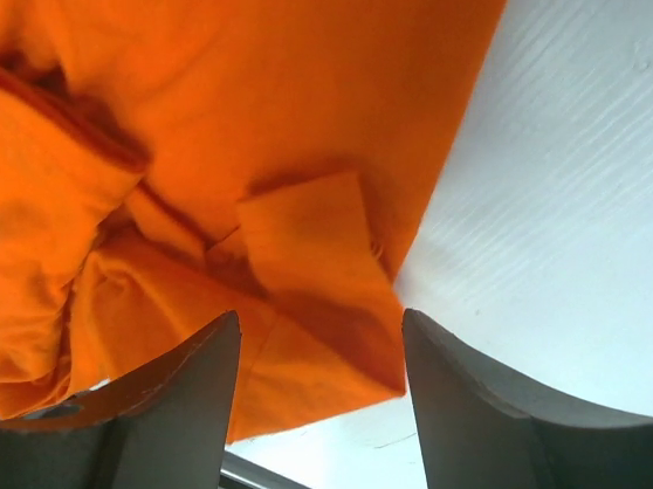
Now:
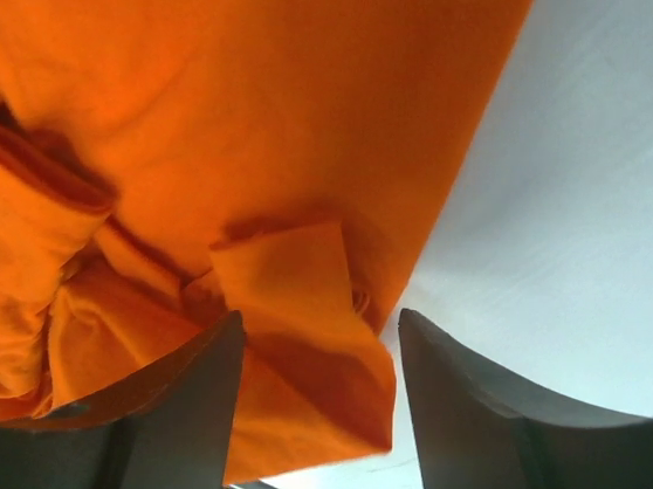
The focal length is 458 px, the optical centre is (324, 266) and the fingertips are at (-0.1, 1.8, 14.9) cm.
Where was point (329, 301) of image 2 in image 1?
[345, 255]
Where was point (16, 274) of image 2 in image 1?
[51, 238]
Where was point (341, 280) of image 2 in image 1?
[356, 234]
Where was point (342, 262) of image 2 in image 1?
[358, 215]
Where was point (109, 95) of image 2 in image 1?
[153, 57]
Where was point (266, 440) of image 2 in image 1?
[288, 386]
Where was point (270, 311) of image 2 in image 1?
[291, 267]
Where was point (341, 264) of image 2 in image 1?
[357, 218]
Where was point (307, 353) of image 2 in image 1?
[325, 305]
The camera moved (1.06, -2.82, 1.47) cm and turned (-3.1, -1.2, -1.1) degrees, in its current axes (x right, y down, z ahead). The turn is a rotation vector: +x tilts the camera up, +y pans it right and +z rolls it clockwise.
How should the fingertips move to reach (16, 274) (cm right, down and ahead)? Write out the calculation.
Same point in image 1: (51, 238)
Lens distortion: small
Without the rotation = (51, 238) rotated by (3.1, 1.2, 1.1) degrees = (63, 208)
Disparity in y = 208 - 274 = -66 px
Pixels from centre = 208 - 266 = -58 px
Depth = (focal length × move down - pixels from centre × move ahead) / disparity = (458 × (-2.82) - (-58) × 1.47) / (-66) = (-1291.56 - (-85.26)) / (-66) = -1206.3 / (-66) = 18.3 cm
Right of the camera ≈ -12.5 cm
Down from the camera ≈ 0.3 cm
Offset = (right, down, depth) - fingertips = (-12.5, 0.3, 18.3) - (-0.1, 1.8, 14.9) = (-12.4, -1.5, 3.4) cm
Between the fingers? no
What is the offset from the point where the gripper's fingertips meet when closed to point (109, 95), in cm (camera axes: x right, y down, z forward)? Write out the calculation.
Same point in image 1: (153, 57)
Lens distortion: small
Without the rotation = (153, 57) rotated by (3.1, 1.2, 1.1) degrees = (164, 25)
Disparity in y = 25 - 95 = -70 px
Pixels from centre = 25 - 266 = -241 px
Depth = (focal length × move down - pixels from centre × move ahead) / disparity = (458 × (-2.82) - (-241) × 1.47) / (-70) = (-1291.56 - (-354.27)) / (-70) = -937.29 / (-70) = 13.4 cm
Right of the camera = (x - centre x) × depth / focal length = (109 - 324) × 13.4 / 458 = -6.3 cm
Down from the camera = (y - centre y) × depth / focal length = (95 - 266) × 13.4 / 458 = -5.0 cm
Offset = (right, down, depth) - fingertips = (-6.3, -5.0, 13.4) - (-0.1, 1.8, 14.9) = (-6.2, -6.8, -1.5) cm
Between the fingers? no
